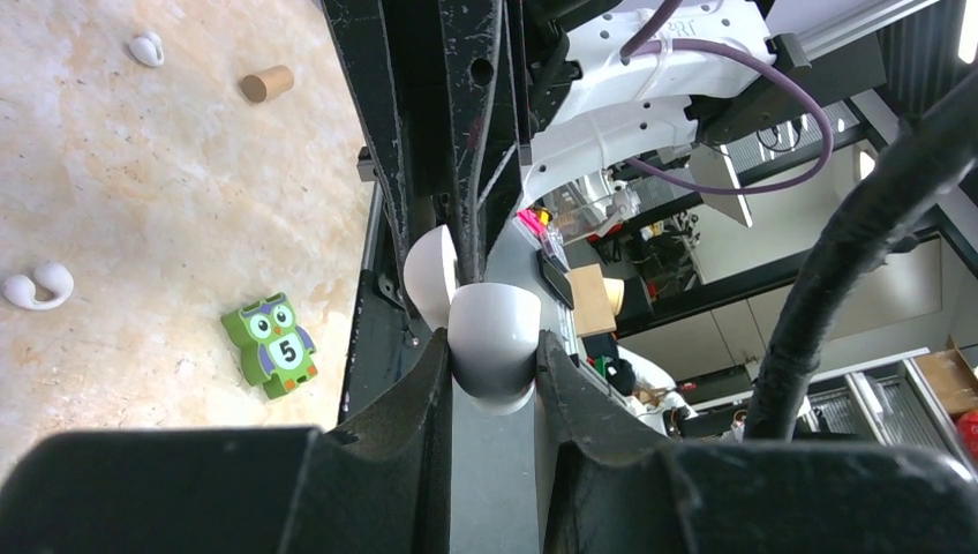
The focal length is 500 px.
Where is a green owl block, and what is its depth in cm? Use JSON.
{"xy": [273, 341], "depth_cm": 36.4}
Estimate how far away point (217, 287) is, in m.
0.358
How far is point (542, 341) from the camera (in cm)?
13.2
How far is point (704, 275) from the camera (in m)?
4.678
